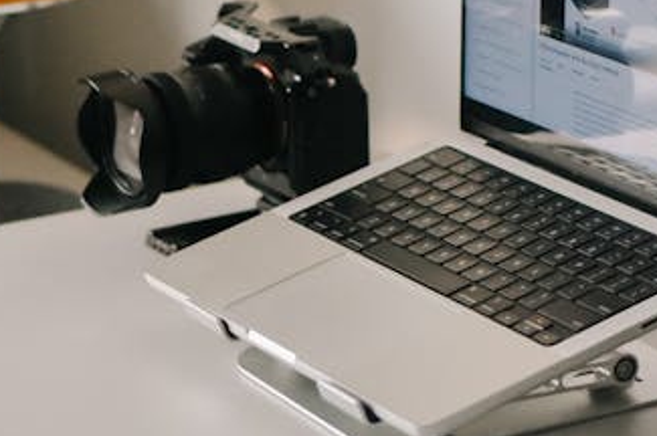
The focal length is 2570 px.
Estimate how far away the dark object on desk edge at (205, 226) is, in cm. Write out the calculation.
Opposite edges: (146, 242), (260, 212)
Physical size ~ 7.4 cm
Apparent size = sqrt((260 - 146)**2 + (242 - 212)**2) = 118 px
Depth = focal length * physical size / apparent size = 2570 * 7.4 / 118 = 161.2 cm
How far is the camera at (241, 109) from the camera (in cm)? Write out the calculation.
Opposite edges: (78, 107), (369, 107)
Physical size ~ 18.5 cm
Apparent size = 369 - 78 = 291 px
Depth = focal length * physical size / apparent size = 2570 * 18.5 / 291 = 163.4 cm
